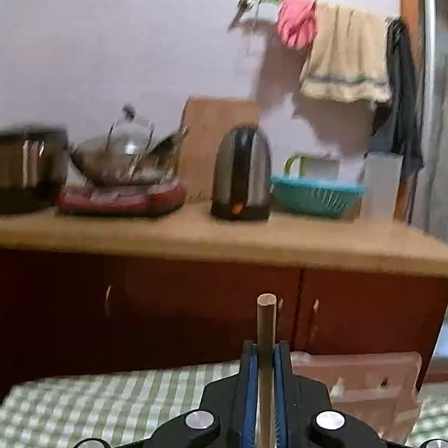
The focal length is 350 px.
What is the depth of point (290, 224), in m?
0.865
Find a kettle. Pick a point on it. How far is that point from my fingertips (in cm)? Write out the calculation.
Where the fingertips would meet: pixel (265, 357), depth ≈ 13.1 cm
Kettle: pixel (242, 172), depth ≈ 77.2 cm
Ahead = object depth - fingertip depth = 77.2 - 13.1 = 64.1 cm
Right of the fingertips ≈ -5.2 cm
Down from the fingertips ≈ -24.7 cm
Total distance = √(ahead² + right² + down²) = √(64.1² + (-5.2)² + (-24.7)²) = 68.9 cm
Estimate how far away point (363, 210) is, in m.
1.067
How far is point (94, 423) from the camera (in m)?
0.400
